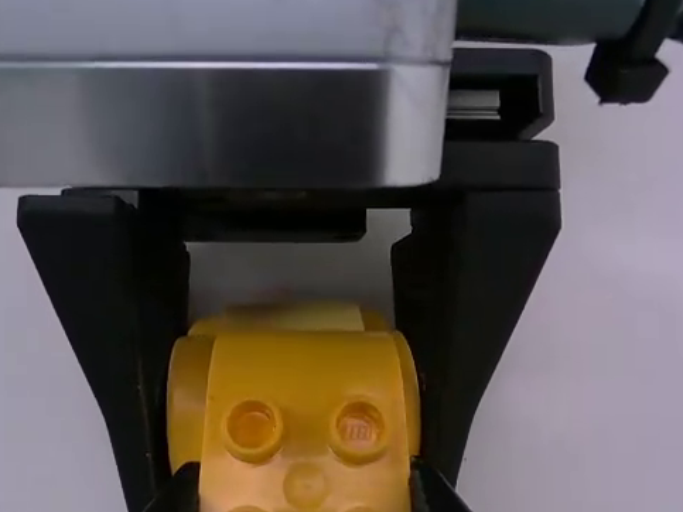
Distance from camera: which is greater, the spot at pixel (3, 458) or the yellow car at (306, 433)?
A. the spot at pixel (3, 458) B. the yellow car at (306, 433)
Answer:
A
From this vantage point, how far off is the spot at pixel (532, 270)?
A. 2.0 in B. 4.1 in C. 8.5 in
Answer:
B
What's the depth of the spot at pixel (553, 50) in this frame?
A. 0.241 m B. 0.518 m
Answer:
A
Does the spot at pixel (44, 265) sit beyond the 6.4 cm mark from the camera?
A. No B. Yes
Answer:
B
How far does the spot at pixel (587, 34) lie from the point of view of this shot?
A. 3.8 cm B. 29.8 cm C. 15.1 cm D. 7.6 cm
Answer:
D
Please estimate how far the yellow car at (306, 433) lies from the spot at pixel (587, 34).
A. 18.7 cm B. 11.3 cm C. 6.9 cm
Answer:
C
